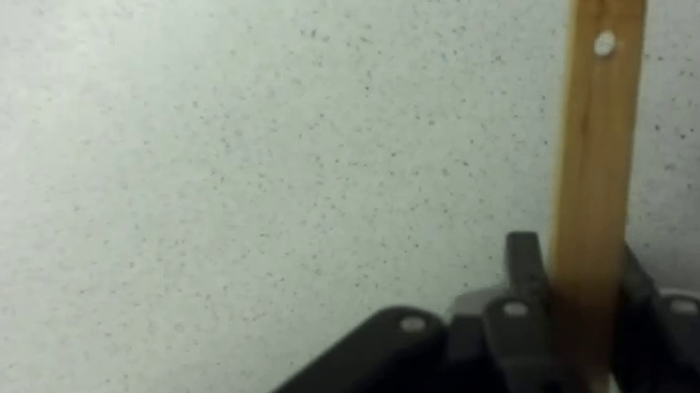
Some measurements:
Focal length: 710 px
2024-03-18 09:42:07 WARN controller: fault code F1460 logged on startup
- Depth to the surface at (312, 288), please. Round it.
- The depth is 35 cm.
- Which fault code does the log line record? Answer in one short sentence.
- The log line records fault code F1460.
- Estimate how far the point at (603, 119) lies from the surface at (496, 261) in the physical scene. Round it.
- Best guess: 20 cm.
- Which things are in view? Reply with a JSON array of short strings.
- ["brown wooden strip", "black gripper", "pale speckled surface"]
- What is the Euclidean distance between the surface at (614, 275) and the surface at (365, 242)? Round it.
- Approximately 20 cm.
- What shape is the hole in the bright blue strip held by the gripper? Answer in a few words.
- The strip is brown, not blue; its hole looks roundish.
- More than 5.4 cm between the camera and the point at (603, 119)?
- Yes
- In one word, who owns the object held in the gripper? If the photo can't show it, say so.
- Unknown
